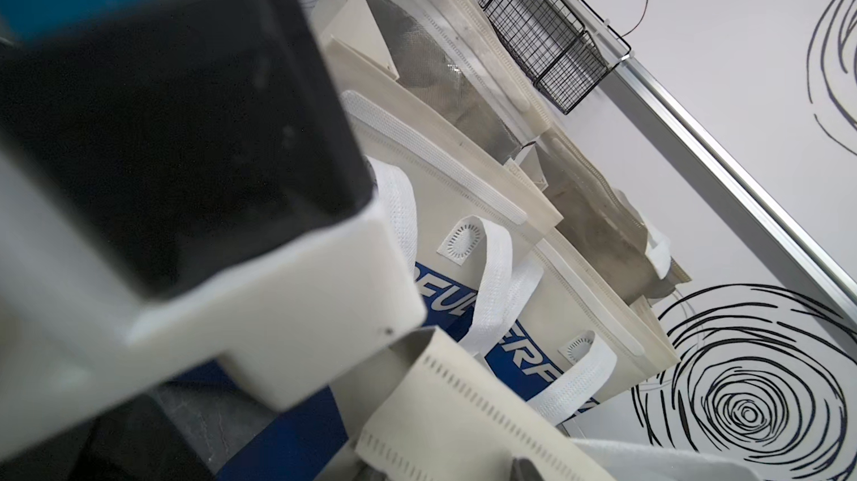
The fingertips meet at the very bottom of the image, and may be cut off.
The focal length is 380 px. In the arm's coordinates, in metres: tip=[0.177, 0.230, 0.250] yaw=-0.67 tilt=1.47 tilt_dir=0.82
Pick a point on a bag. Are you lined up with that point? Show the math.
Bag: at (460, 70)
Where the gripper would land, going straight down: (449, 478)
Gap right in the image ≈ -0.024 m, after correcting for the viewing angle (in raw pixels, the point is right of the landing spot)
Gap up in the image ≈ 0.275 m
Image right, in the arm's axes = (cos(yaw), sin(yaw)) = (cos(-0.67), sin(-0.67)) = (0.784, -0.621)
Image up, in the arm's axes = (-sin(yaw), cos(yaw)) = (0.621, 0.784)
Move = gap right × image right + gap up × image up = -0.024 × (0.784, -0.621) + 0.275 × (0.621, 0.784) = (0.152, 0.231) m
New position = tip + move = (0.177, 0.230) + (0.152, 0.231) = (0.329, 0.461) m
Length of the move = √(0.152² + 0.231²) = 0.277 m
Lined up (within 0.02 m)? 0.277 ≥ 0.02, so no
